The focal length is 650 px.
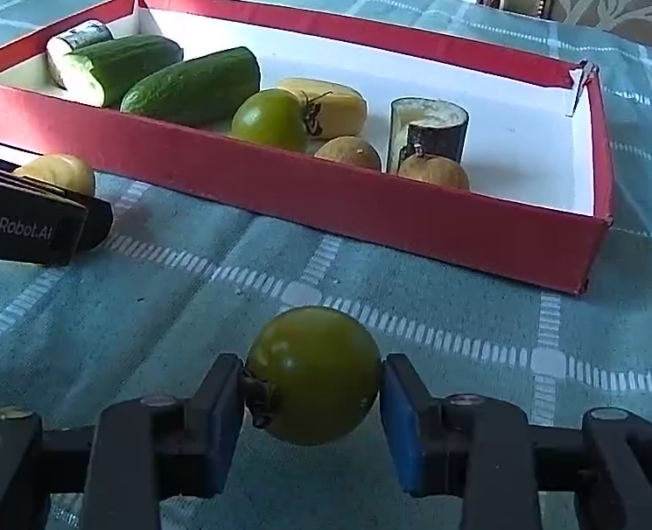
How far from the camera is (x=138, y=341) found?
0.677 feet

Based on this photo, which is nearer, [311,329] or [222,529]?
[311,329]

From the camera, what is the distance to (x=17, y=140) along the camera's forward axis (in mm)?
291

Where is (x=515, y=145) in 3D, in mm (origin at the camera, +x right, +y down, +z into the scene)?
(103, -64, 342)

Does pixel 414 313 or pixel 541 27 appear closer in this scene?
pixel 414 313

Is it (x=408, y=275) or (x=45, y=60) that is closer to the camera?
(x=408, y=275)

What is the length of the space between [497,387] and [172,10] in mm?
350

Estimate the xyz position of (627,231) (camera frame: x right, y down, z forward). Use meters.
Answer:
(0.146, -0.014, 0.294)

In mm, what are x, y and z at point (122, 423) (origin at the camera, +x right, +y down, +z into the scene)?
(-28, 22, 87)

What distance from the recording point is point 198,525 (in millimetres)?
159

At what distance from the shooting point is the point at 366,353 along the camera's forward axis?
13.9 centimetres

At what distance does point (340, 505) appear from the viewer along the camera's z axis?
16.8 cm

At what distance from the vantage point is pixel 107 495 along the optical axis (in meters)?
0.069

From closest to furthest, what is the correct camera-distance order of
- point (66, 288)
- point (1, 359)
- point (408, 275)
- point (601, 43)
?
point (1, 359)
point (66, 288)
point (408, 275)
point (601, 43)

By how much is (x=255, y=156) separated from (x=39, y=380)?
11.9 centimetres

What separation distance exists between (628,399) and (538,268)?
0.063m

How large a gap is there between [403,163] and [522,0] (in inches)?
19.19

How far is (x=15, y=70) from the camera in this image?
329 mm

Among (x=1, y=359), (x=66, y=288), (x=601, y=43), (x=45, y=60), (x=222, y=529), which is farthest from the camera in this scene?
(x=601, y=43)

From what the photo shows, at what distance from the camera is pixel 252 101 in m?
0.286

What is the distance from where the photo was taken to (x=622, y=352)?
225mm

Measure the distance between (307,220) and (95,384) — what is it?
0.112 metres

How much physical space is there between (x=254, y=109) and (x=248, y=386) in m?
0.176
